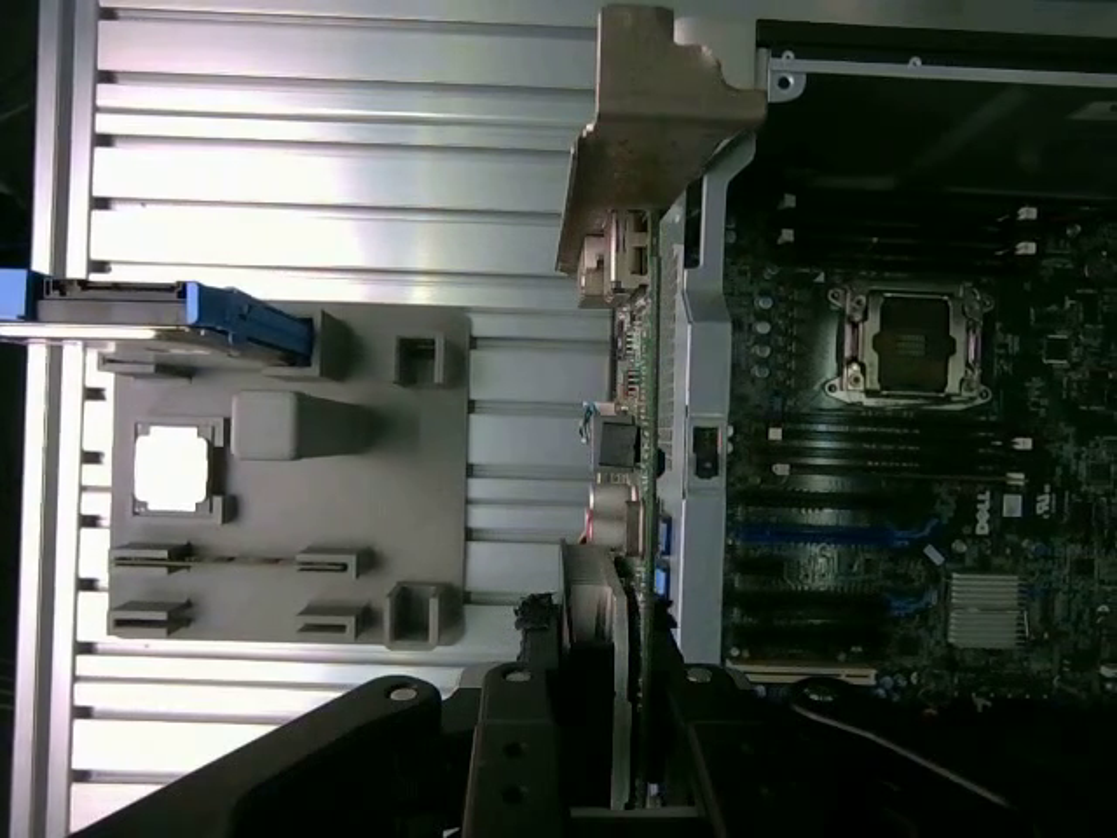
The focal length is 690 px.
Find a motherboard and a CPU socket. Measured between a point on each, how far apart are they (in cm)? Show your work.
Motherboard: at (920, 531), depth ≈ 40.8 cm
CPU socket: at (910, 336), depth ≈ 41.0 cm
Offset in the image plane ≈ 11.7 cm
Depth offset = 41.0 − 40.8 = 0.2 cm
Total distance = √(offset in the image plane² + depth offset²) = √(11.7² + 0.2²) = 11.7 cm
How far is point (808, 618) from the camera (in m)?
0.411
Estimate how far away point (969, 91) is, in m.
0.277
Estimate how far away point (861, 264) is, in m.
0.410
